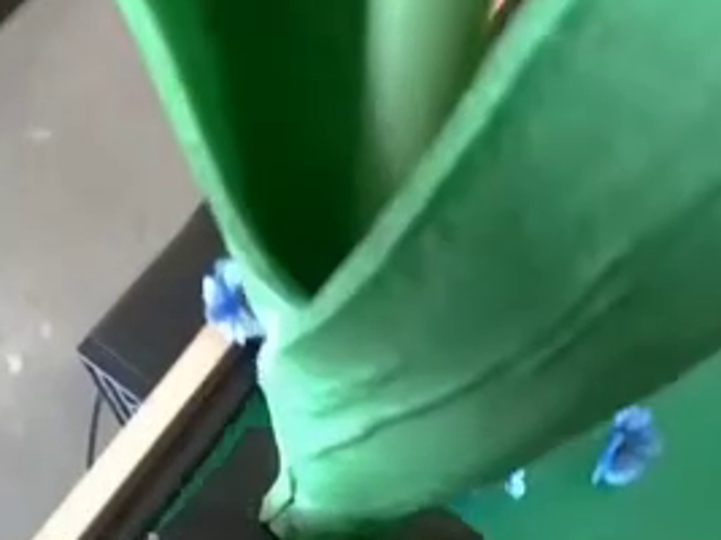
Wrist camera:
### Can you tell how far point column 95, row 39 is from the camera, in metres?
The camera is 1.590 metres from point column 95, row 39.

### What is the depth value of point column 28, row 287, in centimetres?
Close to 134.9 centimetres.

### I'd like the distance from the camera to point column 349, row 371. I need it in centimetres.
7.1 centimetres from the camera.

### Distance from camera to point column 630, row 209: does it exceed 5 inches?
No.

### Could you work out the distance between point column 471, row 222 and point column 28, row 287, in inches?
About 55.0 inches.

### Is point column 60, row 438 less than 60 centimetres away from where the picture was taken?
No.

